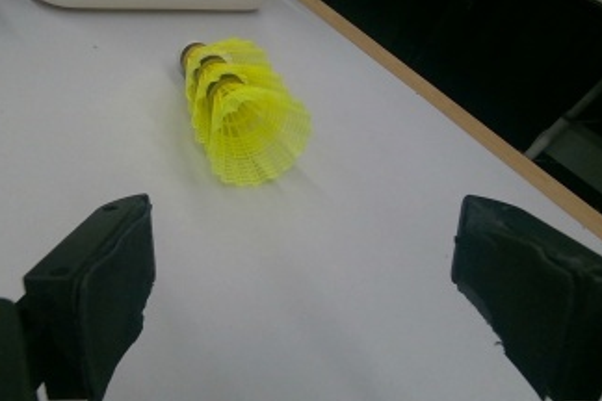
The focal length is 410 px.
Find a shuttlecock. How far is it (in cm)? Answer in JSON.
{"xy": [248, 116], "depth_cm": 27.1}
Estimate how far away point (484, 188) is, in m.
0.345
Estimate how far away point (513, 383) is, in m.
0.218
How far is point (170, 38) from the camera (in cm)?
35.1
